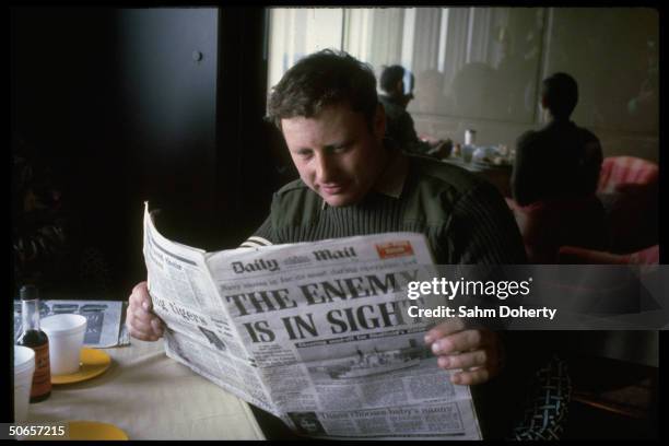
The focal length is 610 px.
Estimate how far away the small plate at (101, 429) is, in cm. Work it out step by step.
Edges: (67, 432), (126, 432)
True span ~ 7.8 cm
Apparent span = 126 - 67 = 59 px
Distance = focal length * true span / apparent span = 610 * 7.8 / 59 = 80.6 cm
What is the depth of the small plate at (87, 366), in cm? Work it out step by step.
Edges: (58, 385), (99, 348)
True span ~ 9.2 cm
Apparent span = sqrt((99 - 58)**2 + (385 - 348)**2) = 55 px
Distance = focal length * true span / apparent span = 610 * 9.2 / 55 = 102.0 cm
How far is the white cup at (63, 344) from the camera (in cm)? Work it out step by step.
Edges: (63, 313), (63, 375)
True span ~ 9.8 cm
Apparent span = 375 - 313 = 62 px
Distance = focal length * true span / apparent span = 610 * 9.8 / 62 = 96.4 cm
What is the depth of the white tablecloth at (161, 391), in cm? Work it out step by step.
Edges: (29, 408), (250, 408)
True span ~ 33.0 cm
Apparent span = 250 - 29 = 221 px
Distance = focal length * true span / apparent span = 610 * 33.0 / 221 = 91.1 cm
